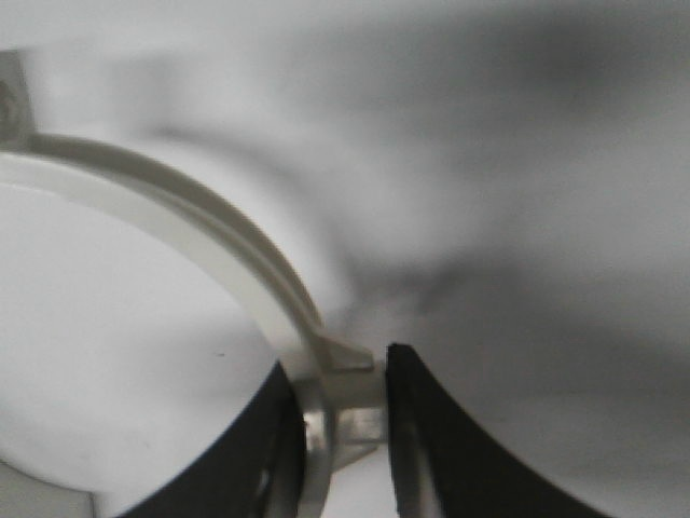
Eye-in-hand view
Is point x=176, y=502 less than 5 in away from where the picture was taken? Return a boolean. true
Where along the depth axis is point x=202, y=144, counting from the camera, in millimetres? About 139 mm from the camera.
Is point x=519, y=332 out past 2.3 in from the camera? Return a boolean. true
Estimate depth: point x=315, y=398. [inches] The depth is 3.6 in.
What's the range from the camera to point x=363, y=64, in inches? Roughly 5.1 in.
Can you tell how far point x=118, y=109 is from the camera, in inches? Depth: 5.5 in.
